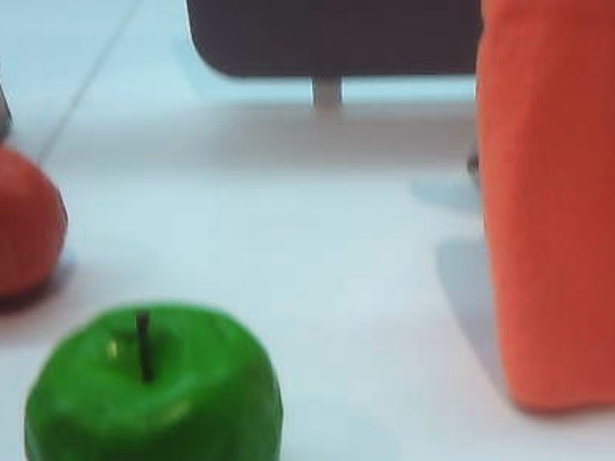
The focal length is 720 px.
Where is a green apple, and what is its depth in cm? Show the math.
Position in the image: (156, 431)
Edges: (24, 437), (281, 437)
Size in pixels = 281 - 24 = 257 px
True size ≈ 7.6 cm
Depth = focal length * true size / size in pixels = 720 * 7.6 / 257 = 21.3 cm
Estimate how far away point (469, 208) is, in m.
0.454
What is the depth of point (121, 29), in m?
0.744
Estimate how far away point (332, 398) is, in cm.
31.1
